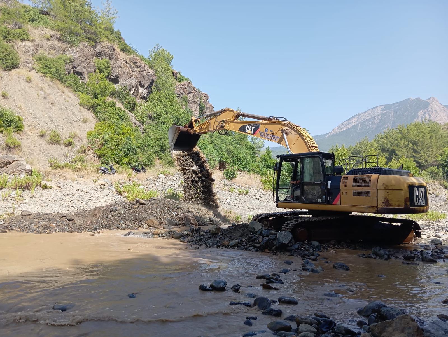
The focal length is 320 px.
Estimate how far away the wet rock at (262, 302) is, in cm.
415.2
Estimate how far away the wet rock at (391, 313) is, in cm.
373.4
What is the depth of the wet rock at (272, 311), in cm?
392.2
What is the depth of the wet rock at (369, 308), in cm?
403.9
